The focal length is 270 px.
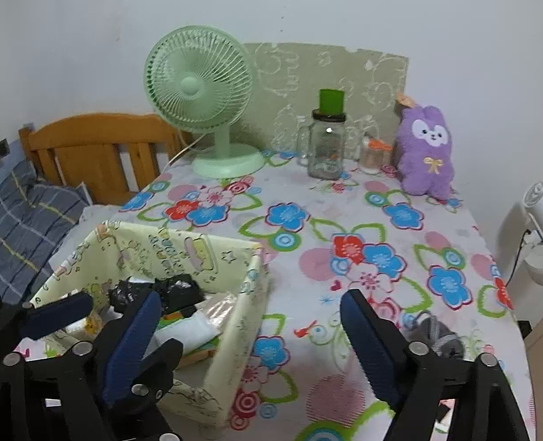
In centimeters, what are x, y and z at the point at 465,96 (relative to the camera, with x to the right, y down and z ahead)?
(49.2, -30.6, 49.7)

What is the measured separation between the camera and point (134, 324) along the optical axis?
8.5 centimetres

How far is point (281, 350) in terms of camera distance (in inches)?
10.36

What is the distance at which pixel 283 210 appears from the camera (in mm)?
477

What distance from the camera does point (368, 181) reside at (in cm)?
57.1

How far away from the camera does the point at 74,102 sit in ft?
2.400

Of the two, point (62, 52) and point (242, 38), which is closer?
point (242, 38)

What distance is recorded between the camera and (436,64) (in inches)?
18.92

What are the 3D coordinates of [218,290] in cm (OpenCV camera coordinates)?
(-5.8, 7.8, 28.9)

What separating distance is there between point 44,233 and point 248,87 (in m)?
0.809

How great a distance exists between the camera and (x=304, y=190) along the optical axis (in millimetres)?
535

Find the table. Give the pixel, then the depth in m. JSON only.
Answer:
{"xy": [339, 200], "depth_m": 0.504}

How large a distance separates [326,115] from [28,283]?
967 millimetres

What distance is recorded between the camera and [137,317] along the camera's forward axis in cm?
8.9

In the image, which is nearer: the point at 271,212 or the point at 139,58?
the point at 271,212

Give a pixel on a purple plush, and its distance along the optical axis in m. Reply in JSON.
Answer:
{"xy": [425, 152], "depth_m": 0.499}

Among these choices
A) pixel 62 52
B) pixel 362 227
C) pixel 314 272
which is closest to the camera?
pixel 314 272

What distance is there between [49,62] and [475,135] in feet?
4.702

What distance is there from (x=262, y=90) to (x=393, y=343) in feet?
2.176
